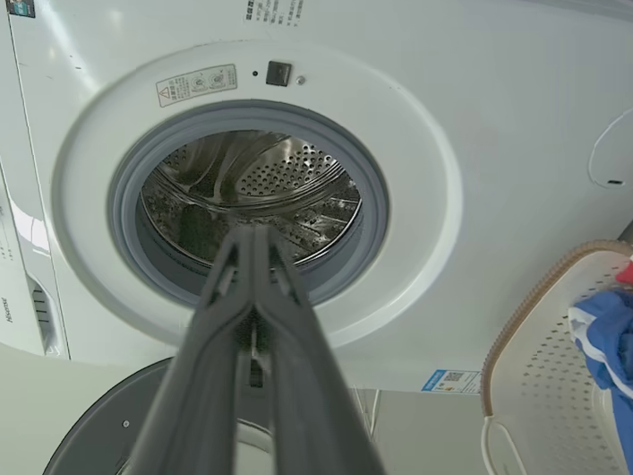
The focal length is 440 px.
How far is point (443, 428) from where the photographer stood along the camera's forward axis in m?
1.000

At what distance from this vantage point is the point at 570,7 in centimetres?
40.1

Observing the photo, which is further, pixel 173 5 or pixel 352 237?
pixel 352 237

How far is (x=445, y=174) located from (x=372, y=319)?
0.251 meters

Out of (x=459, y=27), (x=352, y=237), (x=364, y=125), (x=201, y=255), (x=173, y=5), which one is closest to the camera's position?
(x=173, y=5)

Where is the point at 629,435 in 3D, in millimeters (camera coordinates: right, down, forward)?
(318, 202, 504)

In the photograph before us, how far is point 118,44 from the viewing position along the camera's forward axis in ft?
1.173

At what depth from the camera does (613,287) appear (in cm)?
53.3

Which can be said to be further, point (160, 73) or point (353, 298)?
point (353, 298)

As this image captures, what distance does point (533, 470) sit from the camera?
1.863ft

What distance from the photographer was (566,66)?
0.434 metres

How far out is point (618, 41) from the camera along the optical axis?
0.425 metres

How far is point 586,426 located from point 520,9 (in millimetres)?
519

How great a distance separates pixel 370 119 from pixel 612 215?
0.325 m

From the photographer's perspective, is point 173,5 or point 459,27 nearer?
point 173,5

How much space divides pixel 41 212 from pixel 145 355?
0.948 feet

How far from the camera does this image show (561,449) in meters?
0.595

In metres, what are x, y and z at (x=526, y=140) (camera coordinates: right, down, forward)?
(0.211, -0.100, 0.481)

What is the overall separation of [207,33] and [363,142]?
0.198 m

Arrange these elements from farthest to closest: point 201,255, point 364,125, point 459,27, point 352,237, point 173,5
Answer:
point 201,255 > point 352,237 > point 364,125 > point 459,27 > point 173,5

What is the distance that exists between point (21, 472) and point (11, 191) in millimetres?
1116

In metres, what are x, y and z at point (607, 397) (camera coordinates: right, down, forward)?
(0.364, 0.202, 0.621)

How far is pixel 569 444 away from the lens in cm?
60.1
